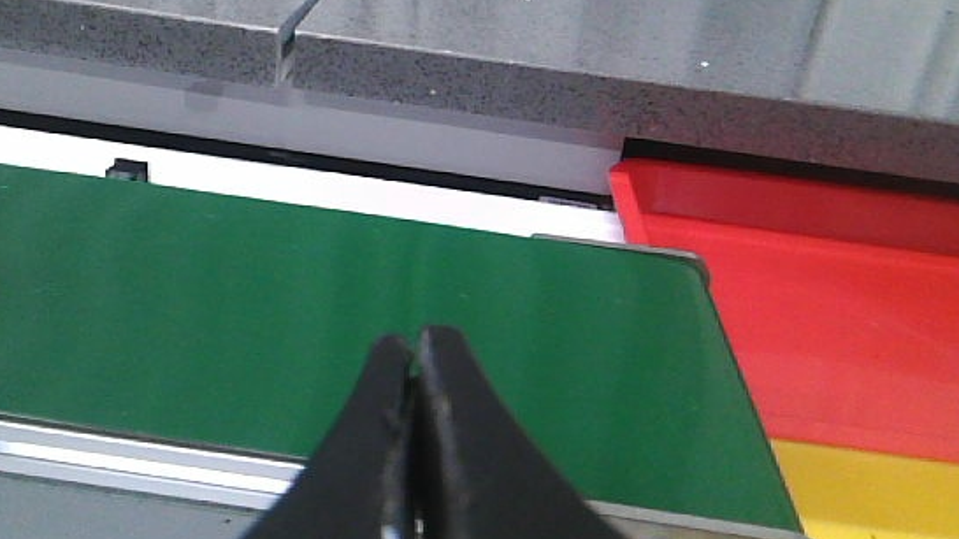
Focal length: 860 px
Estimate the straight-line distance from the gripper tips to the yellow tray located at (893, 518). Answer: Close to 31 centimeters.
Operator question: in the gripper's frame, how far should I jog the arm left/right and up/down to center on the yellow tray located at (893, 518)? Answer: Go 19 centimeters right and 18 centimeters down.
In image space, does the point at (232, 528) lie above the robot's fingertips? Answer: No.
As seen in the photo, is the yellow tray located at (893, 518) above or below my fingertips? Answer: In the photo, the yellow tray located at (893, 518) is below the fingertips.
